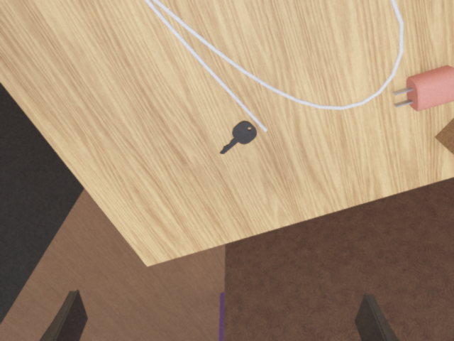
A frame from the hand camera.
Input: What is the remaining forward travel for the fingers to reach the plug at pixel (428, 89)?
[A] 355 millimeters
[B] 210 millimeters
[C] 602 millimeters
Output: [B]
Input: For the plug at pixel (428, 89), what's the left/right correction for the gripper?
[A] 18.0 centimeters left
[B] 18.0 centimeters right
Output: [B]
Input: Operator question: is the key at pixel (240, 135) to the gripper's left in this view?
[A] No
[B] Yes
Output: [A]
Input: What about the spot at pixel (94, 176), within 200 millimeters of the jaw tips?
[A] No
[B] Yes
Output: [A]
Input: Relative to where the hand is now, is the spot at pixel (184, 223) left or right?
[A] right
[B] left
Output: [B]
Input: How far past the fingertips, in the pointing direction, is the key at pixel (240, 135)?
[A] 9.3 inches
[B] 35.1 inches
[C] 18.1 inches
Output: [A]
